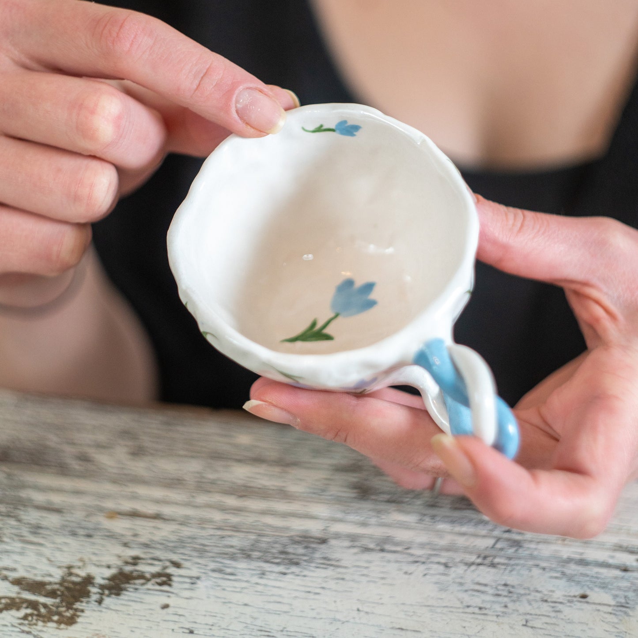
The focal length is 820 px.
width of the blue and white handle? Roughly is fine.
2cm

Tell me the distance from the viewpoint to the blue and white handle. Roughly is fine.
21cm

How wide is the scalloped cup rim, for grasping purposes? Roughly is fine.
8cm

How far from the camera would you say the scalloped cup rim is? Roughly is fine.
22cm

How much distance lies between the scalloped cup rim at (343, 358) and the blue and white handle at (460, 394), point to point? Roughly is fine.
3cm

